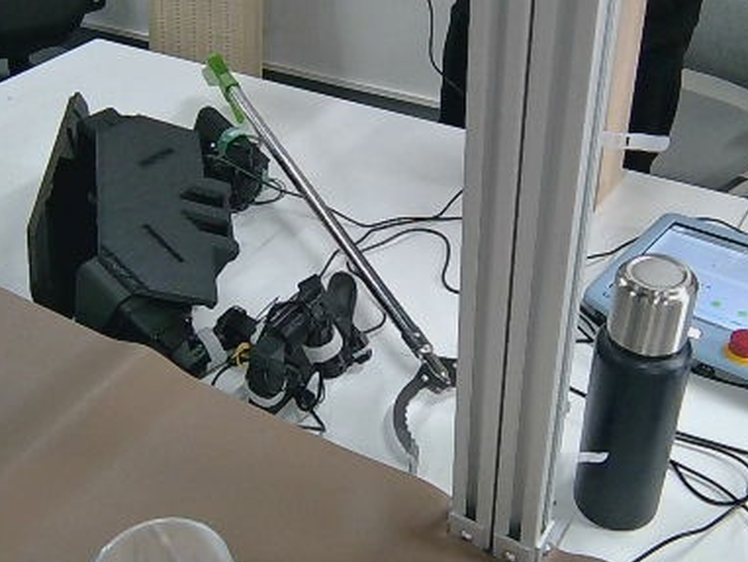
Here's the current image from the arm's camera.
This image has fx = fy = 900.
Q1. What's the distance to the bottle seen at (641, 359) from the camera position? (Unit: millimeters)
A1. The bottle seen at (641, 359) sits about 655 millimeters away.

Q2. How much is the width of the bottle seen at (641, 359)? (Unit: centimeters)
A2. I'd put it at 6.5 centimeters.

